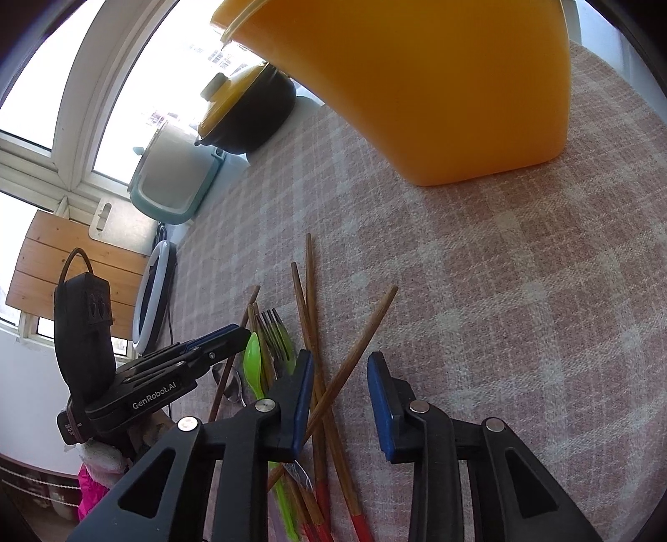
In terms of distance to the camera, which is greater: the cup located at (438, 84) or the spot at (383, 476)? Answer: Looks like the spot at (383, 476).
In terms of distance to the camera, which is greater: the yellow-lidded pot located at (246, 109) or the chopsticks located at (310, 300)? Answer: Looks like the yellow-lidded pot.
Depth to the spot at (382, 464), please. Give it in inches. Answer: That's 4.6in.
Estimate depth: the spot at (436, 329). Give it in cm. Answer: I'd estimate 12.0cm.
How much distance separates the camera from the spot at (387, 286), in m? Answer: Somewhere near 0.144m.
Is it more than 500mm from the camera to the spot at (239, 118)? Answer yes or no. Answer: no
